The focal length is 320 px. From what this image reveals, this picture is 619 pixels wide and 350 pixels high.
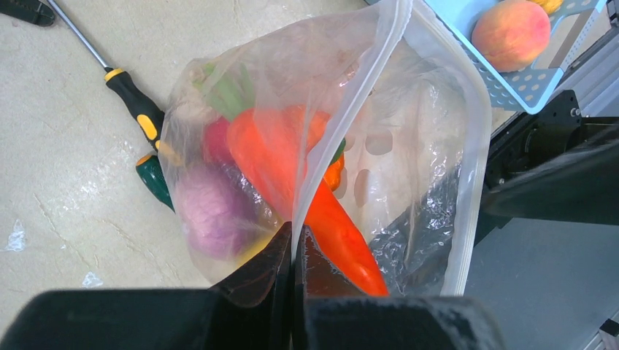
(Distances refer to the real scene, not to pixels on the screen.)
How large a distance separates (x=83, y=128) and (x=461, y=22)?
1.417 ft

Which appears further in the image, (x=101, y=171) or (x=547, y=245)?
(x=547, y=245)

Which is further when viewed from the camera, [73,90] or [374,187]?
[73,90]

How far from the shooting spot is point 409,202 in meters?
0.204

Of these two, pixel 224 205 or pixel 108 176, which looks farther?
pixel 108 176

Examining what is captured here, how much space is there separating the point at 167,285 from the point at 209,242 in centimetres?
15.4

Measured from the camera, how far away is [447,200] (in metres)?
0.186

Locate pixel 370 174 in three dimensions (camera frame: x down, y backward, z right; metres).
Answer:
(-0.001, -0.217, 0.039)

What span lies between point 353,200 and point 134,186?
21.3 cm

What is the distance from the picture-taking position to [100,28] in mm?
268

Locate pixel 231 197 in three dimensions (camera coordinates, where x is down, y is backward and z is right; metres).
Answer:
(0.014, -0.208, -0.055)

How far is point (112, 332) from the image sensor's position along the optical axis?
3.1 cm

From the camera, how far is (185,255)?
0.329 m

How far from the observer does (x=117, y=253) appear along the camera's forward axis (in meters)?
0.305

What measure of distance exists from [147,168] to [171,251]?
9.6cm

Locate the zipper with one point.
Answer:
(350, 117)

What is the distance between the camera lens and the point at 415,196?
20.0 cm

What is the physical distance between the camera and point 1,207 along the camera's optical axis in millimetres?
267
